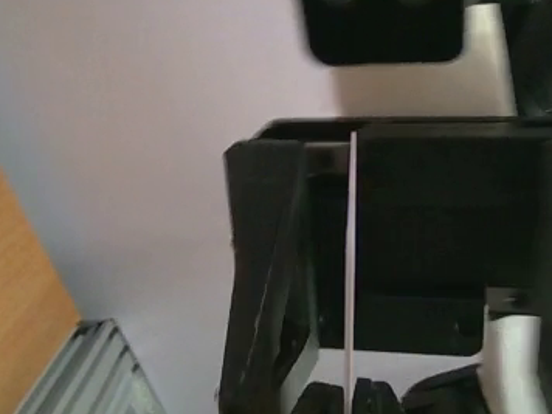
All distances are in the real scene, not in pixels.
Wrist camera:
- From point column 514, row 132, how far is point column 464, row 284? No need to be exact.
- approximately 5 cm
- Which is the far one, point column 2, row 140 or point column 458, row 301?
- point column 2, row 140
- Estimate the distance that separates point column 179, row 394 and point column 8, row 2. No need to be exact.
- approximately 52 cm
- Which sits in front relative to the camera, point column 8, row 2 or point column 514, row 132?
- point column 514, row 132
